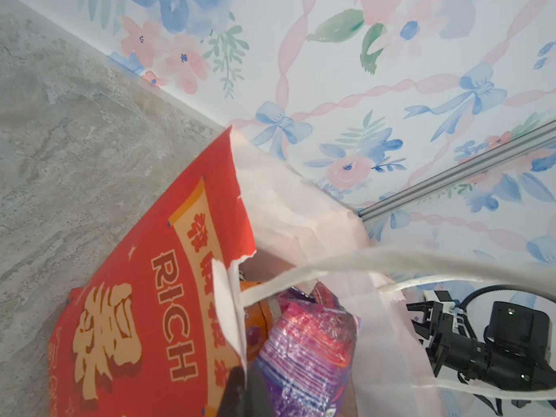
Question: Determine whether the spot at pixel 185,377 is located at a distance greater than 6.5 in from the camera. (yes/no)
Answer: No.

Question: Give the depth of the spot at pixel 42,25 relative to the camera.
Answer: 13.7 in.

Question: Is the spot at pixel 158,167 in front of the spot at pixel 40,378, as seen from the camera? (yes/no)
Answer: No.

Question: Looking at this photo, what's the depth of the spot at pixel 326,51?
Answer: 19.7 in.

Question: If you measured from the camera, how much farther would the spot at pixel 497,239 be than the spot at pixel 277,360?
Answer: 25.8 in.

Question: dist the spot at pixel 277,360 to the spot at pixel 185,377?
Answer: 1.4 in.

